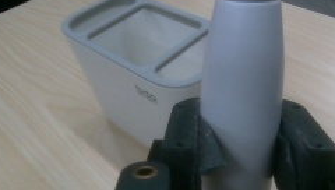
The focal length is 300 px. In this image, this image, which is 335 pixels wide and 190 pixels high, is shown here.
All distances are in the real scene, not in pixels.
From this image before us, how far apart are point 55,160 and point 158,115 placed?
0.144 m

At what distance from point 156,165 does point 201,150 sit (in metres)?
0.017

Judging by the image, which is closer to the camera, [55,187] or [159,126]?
[159,126]

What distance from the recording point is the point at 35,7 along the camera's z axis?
0.561m

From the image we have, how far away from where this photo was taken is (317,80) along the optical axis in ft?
1.093

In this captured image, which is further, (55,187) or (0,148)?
(0,148)

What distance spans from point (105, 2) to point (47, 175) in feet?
0.562

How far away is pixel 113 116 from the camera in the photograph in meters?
0.316

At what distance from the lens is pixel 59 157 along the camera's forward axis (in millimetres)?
315

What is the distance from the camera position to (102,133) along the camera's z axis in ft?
1.076

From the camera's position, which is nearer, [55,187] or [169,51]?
[169,51]

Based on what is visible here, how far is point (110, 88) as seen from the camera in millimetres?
262

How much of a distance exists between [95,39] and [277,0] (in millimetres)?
203

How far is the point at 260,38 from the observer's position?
0.076 metres

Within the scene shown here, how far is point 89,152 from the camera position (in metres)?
0.312

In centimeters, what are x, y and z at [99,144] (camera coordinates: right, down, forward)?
(-6.7, 5.0, 31.8)

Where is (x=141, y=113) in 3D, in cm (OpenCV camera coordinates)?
(-2.0, 1.5, 24.9)
